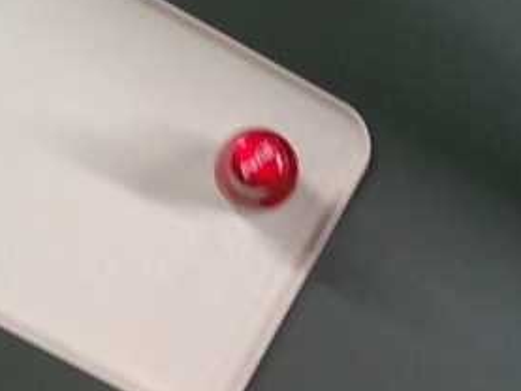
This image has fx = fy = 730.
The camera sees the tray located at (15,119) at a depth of 0.536m.
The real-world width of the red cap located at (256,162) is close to 0.052m.
